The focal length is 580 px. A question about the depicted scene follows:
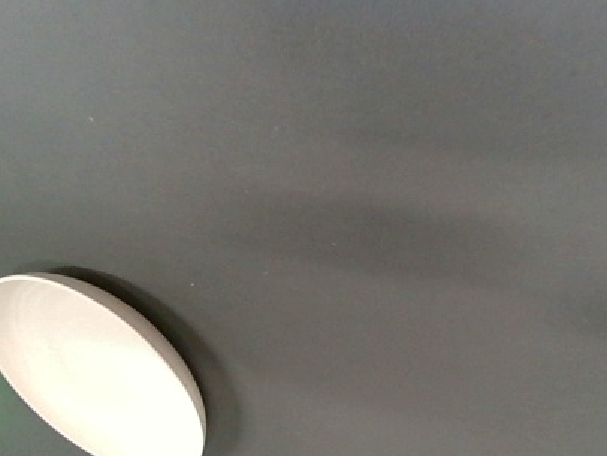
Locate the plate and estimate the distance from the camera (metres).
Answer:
[91,386], 0.476 metres

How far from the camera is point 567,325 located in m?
0.266

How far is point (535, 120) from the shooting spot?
0.749 feet

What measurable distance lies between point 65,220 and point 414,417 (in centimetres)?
25.5

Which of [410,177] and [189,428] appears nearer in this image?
[410,177]

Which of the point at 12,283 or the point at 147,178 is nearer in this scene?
the point at 147,178

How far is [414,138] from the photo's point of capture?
0.836 ft

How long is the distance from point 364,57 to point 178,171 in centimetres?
12.7

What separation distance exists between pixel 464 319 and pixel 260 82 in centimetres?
15.3

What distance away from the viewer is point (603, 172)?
0.740ft

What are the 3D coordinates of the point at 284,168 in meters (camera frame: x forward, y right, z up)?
(0.294, -0.009, 0.029)

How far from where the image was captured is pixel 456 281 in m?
0.282

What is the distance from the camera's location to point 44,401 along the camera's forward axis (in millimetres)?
495

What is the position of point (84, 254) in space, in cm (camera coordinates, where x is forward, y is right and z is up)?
(39.8, -14.4, -1.9)

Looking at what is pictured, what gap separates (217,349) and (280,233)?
11.7cm

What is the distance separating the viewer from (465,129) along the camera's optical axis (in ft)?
0.797

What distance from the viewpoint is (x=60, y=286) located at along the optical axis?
38.5 centimetres

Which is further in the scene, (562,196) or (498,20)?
(562,196)
